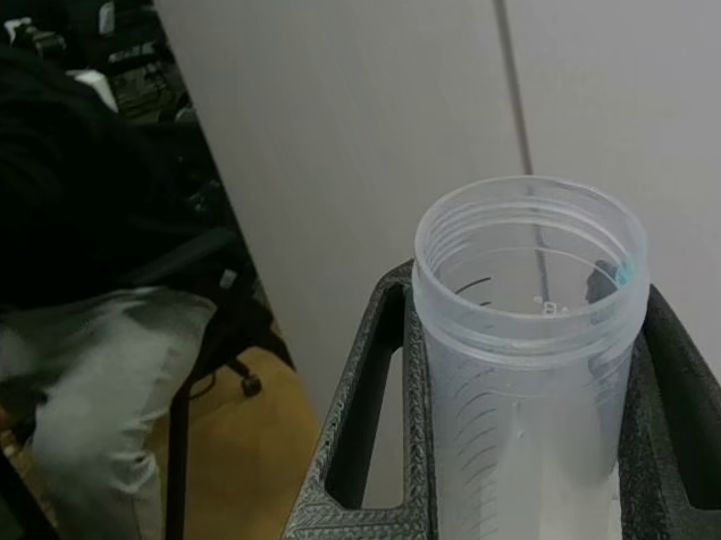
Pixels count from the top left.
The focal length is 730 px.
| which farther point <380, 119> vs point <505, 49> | Point <380, 119>. |
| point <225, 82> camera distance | 0.674m. |
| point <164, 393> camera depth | 1.297m. |
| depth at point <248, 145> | 0.705m. |
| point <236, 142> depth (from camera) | 0.719m. |
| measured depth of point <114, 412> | 1.192m. |
